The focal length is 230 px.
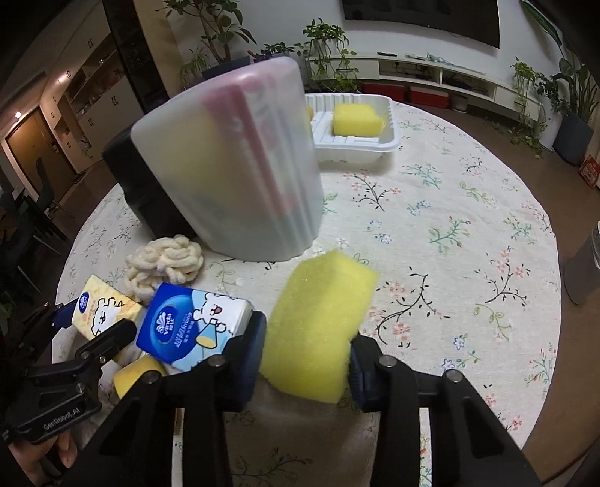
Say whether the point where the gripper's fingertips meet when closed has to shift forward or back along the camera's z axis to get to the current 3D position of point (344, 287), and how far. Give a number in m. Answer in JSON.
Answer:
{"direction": "back", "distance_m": 0.027}

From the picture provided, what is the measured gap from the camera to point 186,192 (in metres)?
0.13

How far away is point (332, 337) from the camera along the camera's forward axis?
0.09m

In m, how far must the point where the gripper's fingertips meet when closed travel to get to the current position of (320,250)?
0.06

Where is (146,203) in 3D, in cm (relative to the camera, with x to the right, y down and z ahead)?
(-13.0, -4.8, 15.8)

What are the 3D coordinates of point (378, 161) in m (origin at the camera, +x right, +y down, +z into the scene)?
(0.082, -0.104, 0.216)

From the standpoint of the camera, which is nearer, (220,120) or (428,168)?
(220,120)

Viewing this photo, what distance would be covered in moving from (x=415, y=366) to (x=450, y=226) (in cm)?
11.4

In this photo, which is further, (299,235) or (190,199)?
(299,235)

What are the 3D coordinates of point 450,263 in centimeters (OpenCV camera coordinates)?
(10.6, 0.2, 13.9)

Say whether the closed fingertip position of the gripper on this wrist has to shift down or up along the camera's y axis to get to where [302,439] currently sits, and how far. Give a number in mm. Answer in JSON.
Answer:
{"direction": "down", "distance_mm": 60}

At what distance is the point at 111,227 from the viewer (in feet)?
0.82

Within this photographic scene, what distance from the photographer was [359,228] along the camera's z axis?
6.69 inches

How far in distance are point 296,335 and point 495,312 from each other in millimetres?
134

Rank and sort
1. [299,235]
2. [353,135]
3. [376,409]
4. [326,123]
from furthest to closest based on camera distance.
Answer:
[326,123]
[353,135]
[299,235]
[376,409]

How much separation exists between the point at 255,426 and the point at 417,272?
0.460 ft

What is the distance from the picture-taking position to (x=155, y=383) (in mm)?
61

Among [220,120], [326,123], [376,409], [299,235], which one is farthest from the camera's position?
[326,123]

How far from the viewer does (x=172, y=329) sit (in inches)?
4.63

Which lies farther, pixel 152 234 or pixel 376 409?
pixel 152 234

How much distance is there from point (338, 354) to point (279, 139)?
10.5 cm

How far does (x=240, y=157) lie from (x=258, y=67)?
0.05 m

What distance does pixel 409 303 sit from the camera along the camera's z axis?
0.427 feet

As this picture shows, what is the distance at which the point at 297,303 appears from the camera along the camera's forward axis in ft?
0.35

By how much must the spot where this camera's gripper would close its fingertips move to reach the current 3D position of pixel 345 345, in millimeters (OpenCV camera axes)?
(18, 0, -37)

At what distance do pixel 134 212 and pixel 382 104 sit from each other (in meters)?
0.35

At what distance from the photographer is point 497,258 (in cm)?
13.1
